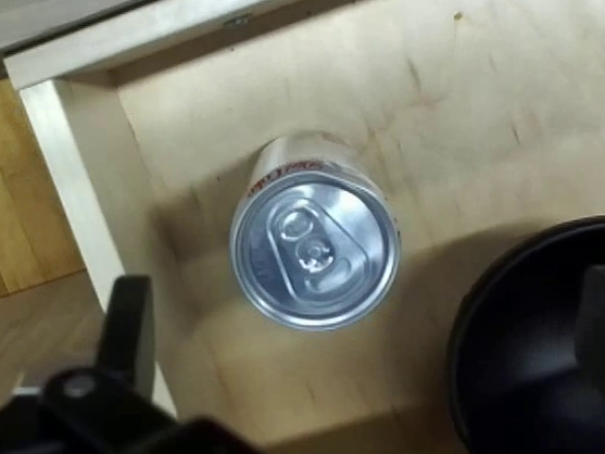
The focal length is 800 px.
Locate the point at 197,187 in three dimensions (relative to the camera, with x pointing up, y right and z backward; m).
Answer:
(0.018, -0.048, -0.359)

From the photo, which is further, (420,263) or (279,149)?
(420,263)

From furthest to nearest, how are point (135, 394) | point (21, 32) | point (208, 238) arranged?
1. point (208, 238)
2. point (21, 32)
3. point (135, 394)

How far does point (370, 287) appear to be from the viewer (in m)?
0.262

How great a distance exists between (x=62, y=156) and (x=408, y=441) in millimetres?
211

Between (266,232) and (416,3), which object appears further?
(416,3)

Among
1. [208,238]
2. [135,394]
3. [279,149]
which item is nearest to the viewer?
[135,394]

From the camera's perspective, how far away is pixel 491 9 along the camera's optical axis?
342 millimetres

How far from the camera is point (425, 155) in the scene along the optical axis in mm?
355

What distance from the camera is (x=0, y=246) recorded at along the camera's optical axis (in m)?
1.077

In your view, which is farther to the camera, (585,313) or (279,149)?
(279,149)

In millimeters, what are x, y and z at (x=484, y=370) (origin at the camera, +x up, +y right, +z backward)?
(-58, 72, -330)

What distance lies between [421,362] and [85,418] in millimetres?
283

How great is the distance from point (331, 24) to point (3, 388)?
1.454ft

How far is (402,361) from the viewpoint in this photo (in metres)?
0.374

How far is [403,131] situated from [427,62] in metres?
0.031

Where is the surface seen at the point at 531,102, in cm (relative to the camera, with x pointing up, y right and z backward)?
(5.3, 9.6, -35.0)

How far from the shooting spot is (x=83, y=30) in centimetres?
25.5

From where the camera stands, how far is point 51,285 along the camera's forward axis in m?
1.028

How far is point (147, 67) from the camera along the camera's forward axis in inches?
13.64

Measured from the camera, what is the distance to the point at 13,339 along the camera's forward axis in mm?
796

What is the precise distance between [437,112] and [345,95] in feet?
0.130

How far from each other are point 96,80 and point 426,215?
154mm
